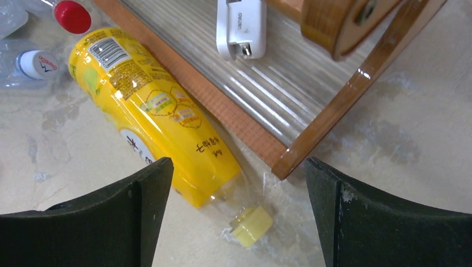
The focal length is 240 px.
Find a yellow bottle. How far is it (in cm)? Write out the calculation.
Position in the image: (144, 103)
Opposite edges: (86, 35), (260, 236)
Span in pixels = √((260 - 86)² + (236 - 35)²) = 266 px
Actual span ≈ 21.3 cm
Depth = focal length · actual span / span in pixels = 240 · 21.3 / 266 = 19.2 cm
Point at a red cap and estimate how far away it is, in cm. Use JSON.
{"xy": [71, 13], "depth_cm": 25.8}
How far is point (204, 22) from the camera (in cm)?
24.7
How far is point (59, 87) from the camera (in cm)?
29.9
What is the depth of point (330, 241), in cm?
10.9
